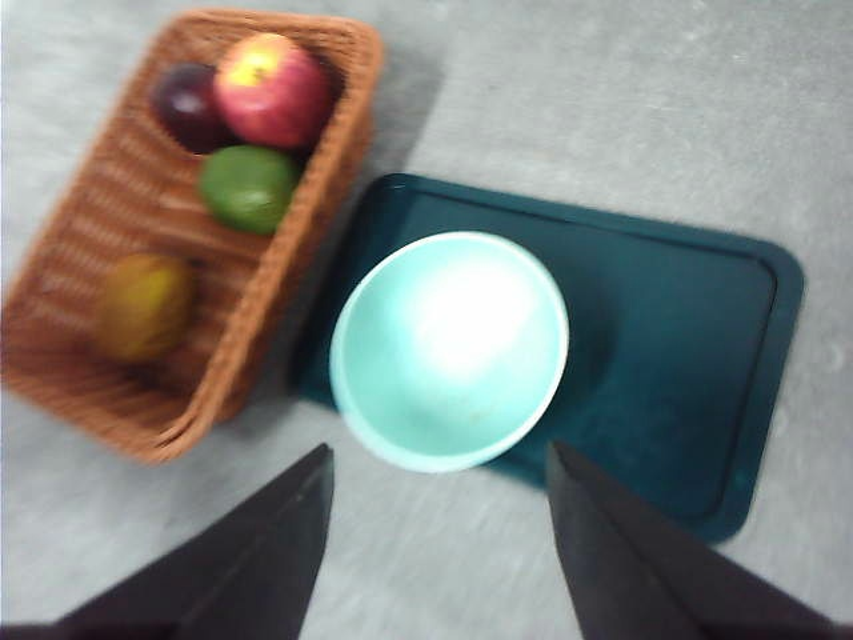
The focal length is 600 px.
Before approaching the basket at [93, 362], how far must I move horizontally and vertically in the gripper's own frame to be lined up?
left 23.8 centimeters, down 10.7 centimeters
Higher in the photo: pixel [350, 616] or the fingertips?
the fingertips
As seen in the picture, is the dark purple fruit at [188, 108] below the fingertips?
no
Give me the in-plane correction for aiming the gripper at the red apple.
left 9.9 centimeters, up 7.0 centimeters
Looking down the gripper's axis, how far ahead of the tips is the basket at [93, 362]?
around 27.5 centimeters
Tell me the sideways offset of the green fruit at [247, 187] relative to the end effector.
left 11.6 centimeters
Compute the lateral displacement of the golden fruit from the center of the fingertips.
left 17.8 centimeters
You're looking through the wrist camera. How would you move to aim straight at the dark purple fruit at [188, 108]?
left 16.1 centimeters, up 5.7 centimeters
